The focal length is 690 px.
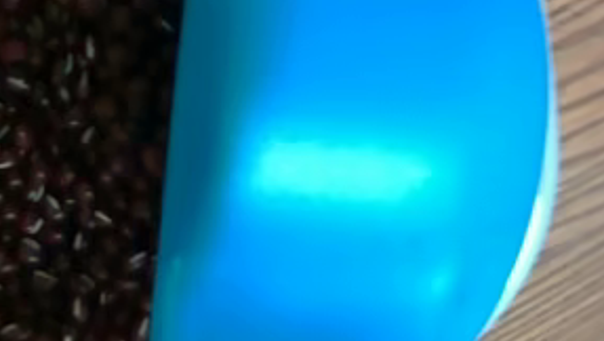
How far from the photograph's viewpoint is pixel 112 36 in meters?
0.143

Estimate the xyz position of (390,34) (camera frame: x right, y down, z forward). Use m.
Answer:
(0.012, -0.020, 0.109)

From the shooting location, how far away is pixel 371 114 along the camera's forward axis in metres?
0.106

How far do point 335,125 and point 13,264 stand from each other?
0.262 feet

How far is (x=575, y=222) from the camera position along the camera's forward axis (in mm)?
271

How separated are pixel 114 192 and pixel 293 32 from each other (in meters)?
0.065

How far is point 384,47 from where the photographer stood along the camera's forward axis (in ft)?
0.355

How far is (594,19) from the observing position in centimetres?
24.9

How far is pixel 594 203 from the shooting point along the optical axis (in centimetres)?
27.3

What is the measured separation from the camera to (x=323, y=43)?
10.6 centimetres

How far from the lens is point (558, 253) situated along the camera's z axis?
10.70 inches

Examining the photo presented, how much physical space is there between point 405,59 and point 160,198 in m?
0.069

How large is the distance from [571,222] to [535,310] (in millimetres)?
35

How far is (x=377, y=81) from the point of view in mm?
107

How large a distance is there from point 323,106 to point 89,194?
0.067 m

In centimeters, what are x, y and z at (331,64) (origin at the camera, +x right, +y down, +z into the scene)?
(0.4, -1.5, 10.5)

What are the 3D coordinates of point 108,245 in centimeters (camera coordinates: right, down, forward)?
(-4.4, 1.7, 15.2)
